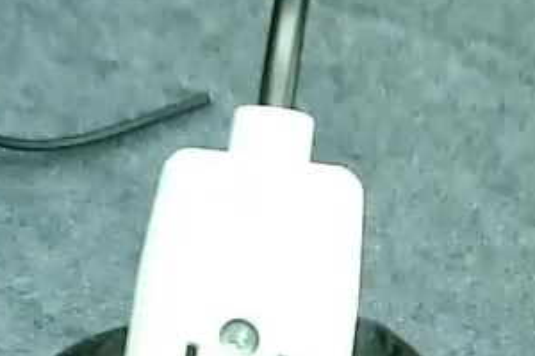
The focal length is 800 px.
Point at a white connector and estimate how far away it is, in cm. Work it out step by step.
Position in the image: (246, 294)
Endpoints: (136, 298), (354, 329)
Span in the image = √((354 - 136)² + (329 - 298)²) = 220 px
Actual span ≈ 3.1 cm
Distance from the camera = focal length · actual span / span in the image = 800 · 3.1 / 220 = 11.3 cm
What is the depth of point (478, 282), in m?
0.260
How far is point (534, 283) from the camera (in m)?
0.264
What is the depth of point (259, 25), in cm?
23.6
